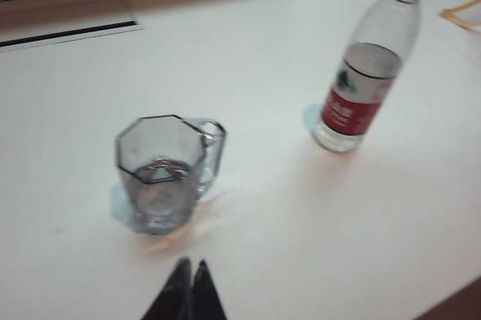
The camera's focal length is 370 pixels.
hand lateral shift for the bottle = 15.7 centimetres to the right.
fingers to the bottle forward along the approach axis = 29.7 centimetres.
